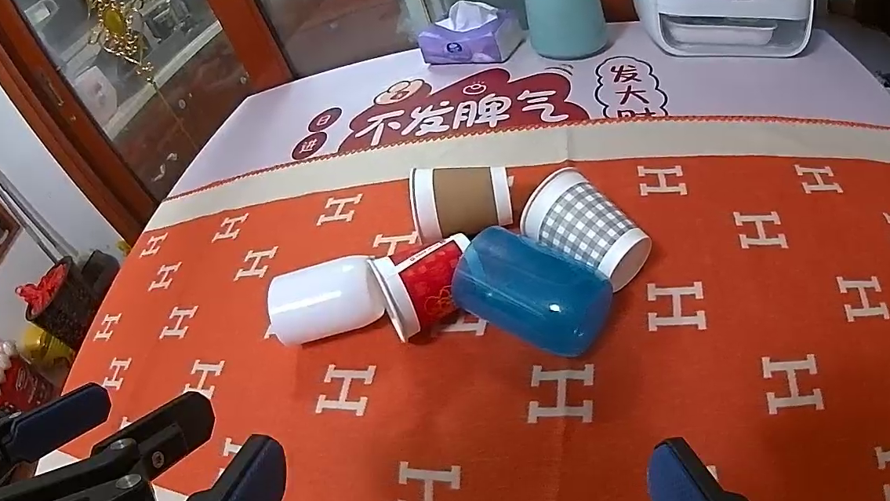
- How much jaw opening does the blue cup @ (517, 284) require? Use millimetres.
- 67 mm
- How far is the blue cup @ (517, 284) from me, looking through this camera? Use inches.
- 13.3 in
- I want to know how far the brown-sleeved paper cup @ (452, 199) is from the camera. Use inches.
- 16.1 in
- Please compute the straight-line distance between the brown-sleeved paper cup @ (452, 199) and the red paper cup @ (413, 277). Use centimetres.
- 9.3 cm
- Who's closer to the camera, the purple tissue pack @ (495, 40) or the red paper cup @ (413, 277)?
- the red paper cup
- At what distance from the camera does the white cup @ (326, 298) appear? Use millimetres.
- 387 mm
